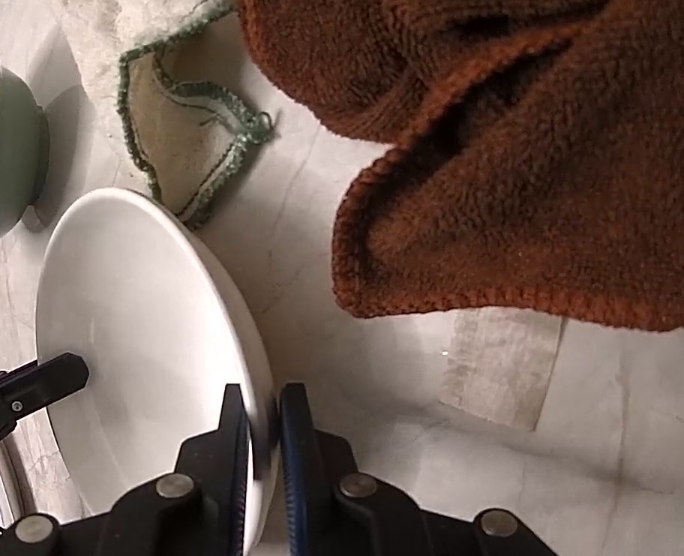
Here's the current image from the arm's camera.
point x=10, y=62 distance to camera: 350 millimeters
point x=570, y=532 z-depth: 107 millimeters
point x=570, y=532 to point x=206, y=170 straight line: 175 millimeters
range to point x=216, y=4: 137 millimeters
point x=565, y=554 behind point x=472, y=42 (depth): 33 millimeters
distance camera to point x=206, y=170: 168 millimeters
